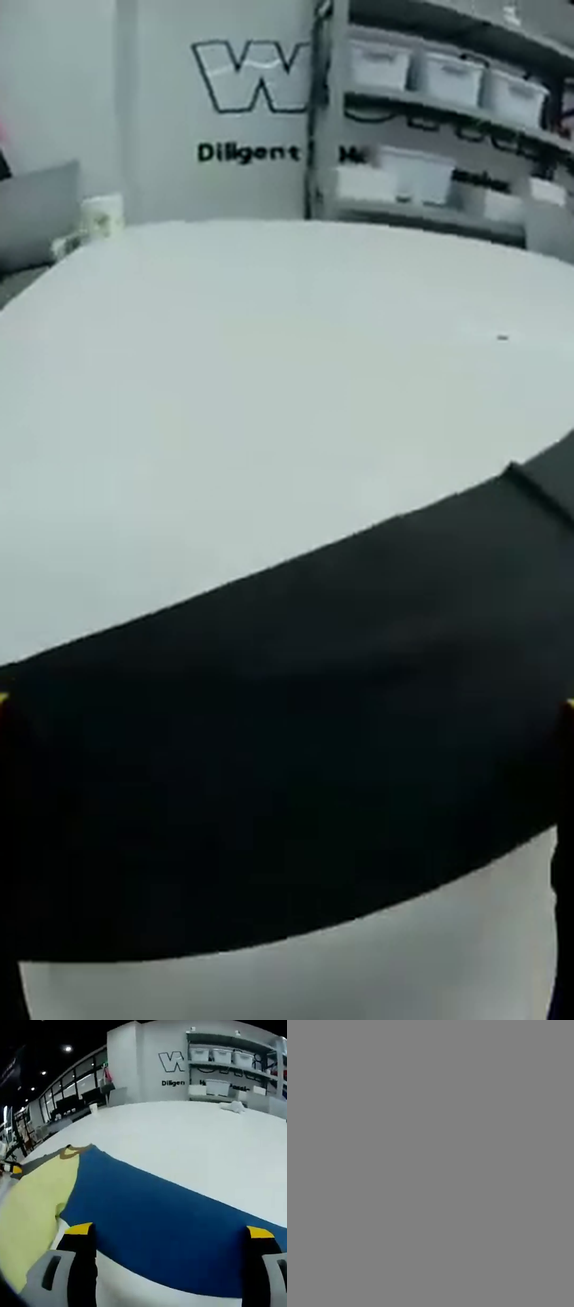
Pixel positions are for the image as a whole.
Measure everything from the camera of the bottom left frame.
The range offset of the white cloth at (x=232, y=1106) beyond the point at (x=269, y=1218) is 39.7 cm.
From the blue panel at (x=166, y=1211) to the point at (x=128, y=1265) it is 7.5 cm.
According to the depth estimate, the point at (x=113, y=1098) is 225.0 cm from the camera.
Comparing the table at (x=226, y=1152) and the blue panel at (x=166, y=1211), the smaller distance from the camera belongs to the blue panel.
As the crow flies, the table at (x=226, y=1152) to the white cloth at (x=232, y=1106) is 47.0 cm.
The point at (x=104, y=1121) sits 58.2 cm from the camera.
